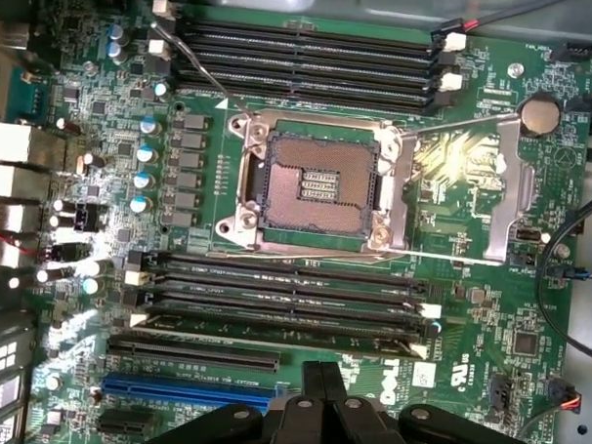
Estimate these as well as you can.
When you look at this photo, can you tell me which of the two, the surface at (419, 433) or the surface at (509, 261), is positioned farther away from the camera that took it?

the surface at (509, 261)

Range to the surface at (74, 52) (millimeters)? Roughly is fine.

210 millimeters

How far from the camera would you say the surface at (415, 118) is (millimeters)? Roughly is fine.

211 millimeters

